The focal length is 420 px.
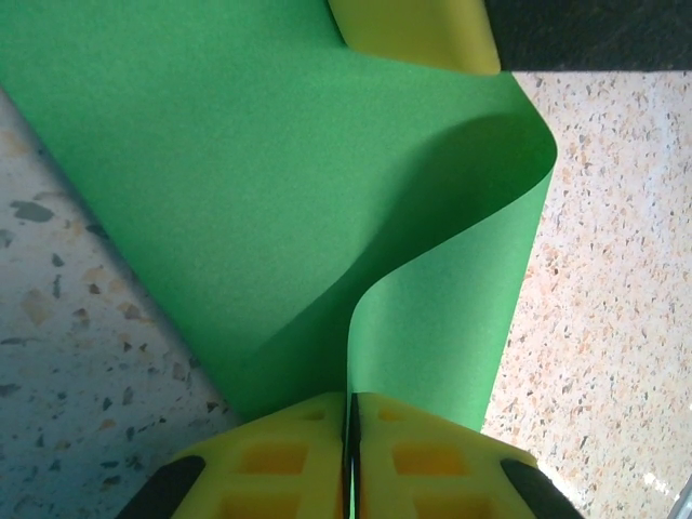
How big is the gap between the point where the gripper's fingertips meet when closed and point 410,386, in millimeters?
18

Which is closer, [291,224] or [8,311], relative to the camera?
[8,311]

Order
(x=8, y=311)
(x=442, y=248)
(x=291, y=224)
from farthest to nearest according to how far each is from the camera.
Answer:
(x=442, y=248)
(x=291, y=224)
(x=8, y=311)

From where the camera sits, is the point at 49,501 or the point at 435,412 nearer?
the point at 49,501

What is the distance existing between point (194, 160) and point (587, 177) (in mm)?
129

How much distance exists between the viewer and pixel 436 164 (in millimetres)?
105

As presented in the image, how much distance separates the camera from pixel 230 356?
82mm

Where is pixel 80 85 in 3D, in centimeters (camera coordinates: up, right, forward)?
(2.6, -4.0, 6.3)

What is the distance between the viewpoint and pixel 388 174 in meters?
0.097

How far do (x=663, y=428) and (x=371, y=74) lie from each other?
216mm

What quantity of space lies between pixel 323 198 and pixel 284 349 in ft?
0.106

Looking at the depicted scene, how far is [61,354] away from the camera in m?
0.068

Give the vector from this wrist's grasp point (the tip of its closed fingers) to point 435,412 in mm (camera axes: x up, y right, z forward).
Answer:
(-6, 22, 17)

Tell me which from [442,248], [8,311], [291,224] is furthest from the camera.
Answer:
[442,248]

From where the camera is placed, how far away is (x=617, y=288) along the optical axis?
16.0 cm

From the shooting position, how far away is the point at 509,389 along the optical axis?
131mm

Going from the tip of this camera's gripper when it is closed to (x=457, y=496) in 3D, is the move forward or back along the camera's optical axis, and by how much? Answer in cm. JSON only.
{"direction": "back", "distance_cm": 3.8}

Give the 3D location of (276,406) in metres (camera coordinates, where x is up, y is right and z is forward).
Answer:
(-0.031, -0.014, 0.087)

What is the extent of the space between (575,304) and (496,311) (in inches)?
1.81

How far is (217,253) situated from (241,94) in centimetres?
2.9

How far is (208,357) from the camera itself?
8.0 centimetres

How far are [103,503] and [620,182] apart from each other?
17.9 centimetres

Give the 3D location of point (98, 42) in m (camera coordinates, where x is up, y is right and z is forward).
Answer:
(0.033, -0.038, 0.063)

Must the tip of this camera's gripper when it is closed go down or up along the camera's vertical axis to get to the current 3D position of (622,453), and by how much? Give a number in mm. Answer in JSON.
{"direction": "down", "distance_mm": 48}

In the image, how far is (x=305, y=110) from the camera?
8.4 centimetres

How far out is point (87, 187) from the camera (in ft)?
0.217

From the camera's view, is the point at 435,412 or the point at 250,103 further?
the point at 435,412
